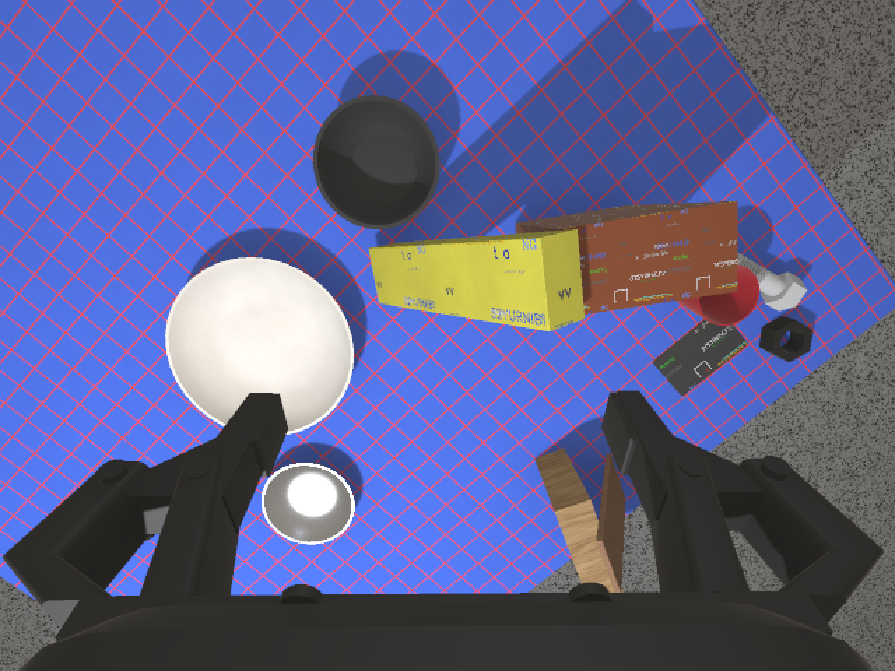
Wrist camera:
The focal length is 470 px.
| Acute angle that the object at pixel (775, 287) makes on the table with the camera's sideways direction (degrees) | 28 |
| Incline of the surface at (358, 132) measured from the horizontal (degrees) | 54 |
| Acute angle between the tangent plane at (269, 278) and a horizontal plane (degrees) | 36 |
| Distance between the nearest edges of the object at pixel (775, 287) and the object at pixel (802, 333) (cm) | 1.4 |
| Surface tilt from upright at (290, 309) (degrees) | 89 |
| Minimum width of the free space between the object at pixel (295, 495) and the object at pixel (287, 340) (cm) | 4.0 |
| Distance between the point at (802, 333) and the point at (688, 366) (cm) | 11.0 |
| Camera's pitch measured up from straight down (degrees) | 15 |
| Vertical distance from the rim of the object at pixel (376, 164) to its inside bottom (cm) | 4.9 |
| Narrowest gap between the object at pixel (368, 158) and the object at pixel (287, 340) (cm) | 6.5 |
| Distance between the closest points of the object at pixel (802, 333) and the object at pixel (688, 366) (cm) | 1.3 |
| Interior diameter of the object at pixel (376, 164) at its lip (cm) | 9.9 |
